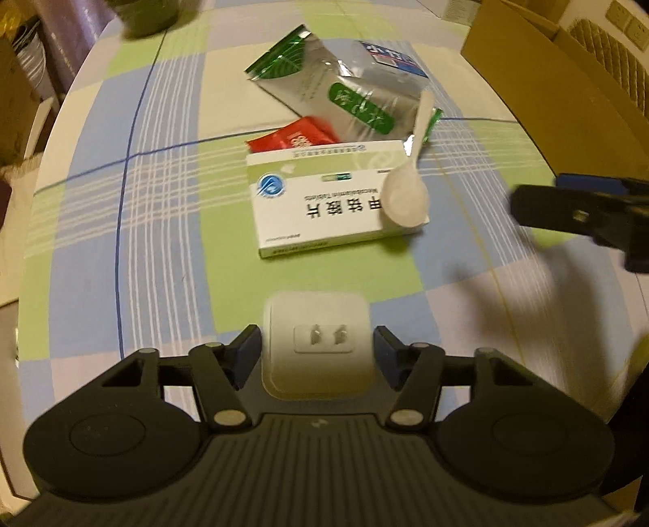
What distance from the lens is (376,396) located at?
17.3 centimetres

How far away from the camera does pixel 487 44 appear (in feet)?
0.988

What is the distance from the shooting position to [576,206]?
0.075m

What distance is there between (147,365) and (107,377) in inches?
0.55

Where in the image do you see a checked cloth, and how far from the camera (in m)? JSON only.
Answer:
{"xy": [162, 227], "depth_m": 0.206}

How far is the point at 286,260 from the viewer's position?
20.6 centimetres

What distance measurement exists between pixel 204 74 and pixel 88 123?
0.146m

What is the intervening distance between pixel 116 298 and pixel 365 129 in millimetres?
233

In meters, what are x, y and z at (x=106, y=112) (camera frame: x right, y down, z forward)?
(-0.238, -0.165, 0.248)

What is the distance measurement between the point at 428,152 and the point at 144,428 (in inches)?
11.38

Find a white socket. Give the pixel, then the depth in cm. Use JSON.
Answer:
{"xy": [316, 345], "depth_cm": 13.9}

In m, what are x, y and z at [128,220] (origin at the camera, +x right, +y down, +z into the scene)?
(-0.151, -0.030, 0.205)

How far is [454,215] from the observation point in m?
0.236

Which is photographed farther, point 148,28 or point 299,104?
point 148,28

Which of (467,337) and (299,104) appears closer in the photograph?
(467,337)

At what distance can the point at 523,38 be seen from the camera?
237 mm

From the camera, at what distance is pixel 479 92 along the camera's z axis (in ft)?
1.058

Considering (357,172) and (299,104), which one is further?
(299,104)

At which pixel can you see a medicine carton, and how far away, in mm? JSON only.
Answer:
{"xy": [333, 203], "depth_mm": 195}

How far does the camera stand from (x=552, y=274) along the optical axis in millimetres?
226
